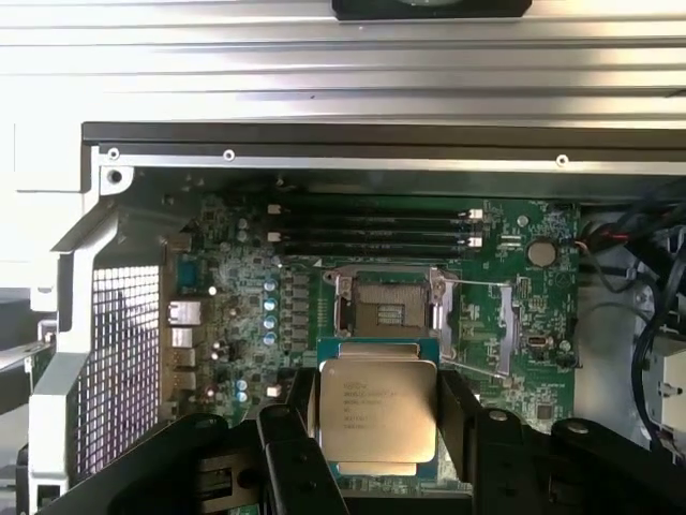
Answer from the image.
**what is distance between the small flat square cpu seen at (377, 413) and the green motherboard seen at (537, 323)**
approx. 9.1 inches

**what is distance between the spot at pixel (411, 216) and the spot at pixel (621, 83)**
approx. 8.1 inches

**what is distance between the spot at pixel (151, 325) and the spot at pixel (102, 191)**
approx. 5.0 inches

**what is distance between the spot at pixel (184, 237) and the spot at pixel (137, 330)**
approx. 3.1 inches

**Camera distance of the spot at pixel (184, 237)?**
approx. 12.2 inches

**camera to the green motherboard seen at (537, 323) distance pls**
approx. 12.6 inches

